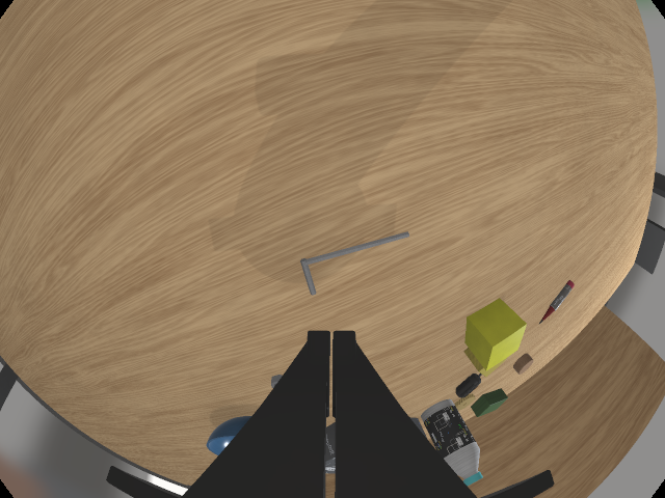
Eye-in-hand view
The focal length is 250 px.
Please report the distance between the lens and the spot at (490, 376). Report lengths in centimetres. 35.9 centimetres.
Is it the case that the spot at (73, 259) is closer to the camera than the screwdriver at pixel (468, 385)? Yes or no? Yes.
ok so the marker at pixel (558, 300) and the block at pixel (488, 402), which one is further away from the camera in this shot The block.
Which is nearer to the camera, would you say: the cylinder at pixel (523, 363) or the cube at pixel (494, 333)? The cube.
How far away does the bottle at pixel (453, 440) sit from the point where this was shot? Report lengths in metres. 0.280 metres.
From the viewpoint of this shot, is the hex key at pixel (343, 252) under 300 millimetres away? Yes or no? Yes.
